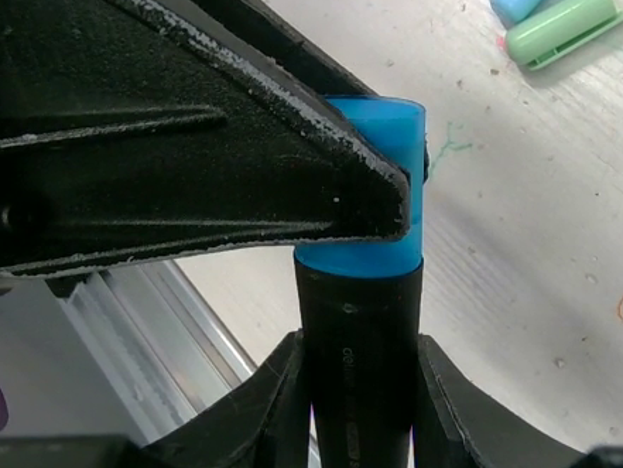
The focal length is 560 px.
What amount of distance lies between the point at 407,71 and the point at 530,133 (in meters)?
0.065

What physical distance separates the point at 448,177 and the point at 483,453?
18.2cm

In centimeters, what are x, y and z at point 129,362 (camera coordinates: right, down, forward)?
(-11.0, 7.8, 34.5)

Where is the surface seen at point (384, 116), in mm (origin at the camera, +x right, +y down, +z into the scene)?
(13, -21, 98)

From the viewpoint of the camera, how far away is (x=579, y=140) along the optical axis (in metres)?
0.210

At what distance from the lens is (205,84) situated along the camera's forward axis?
90 mm

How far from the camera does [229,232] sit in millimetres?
101

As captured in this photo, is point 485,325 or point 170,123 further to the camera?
point 485,325

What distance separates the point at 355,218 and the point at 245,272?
0.212 meters

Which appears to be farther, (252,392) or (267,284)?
(267,284)

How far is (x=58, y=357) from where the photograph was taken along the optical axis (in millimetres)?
386

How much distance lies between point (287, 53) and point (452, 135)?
0.147 meters

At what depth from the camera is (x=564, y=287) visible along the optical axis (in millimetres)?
211

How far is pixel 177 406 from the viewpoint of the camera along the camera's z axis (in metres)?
0.321

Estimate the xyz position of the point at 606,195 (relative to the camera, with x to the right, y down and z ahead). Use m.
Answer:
(0.113, -0.015, 0.203)

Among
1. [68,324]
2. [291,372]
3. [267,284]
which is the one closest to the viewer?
[291,372]

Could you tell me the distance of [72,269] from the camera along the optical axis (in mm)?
105

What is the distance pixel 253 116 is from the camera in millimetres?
91

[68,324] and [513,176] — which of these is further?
[68,324]

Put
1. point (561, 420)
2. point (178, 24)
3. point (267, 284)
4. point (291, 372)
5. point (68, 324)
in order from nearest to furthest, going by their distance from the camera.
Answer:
point (178, 24) → point (291, 372) → point (561, 420) → point (267, 284) → point (68, 324)

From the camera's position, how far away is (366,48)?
10.49 inches

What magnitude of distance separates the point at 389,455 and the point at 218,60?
0.098 m

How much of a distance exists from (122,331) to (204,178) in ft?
0.917
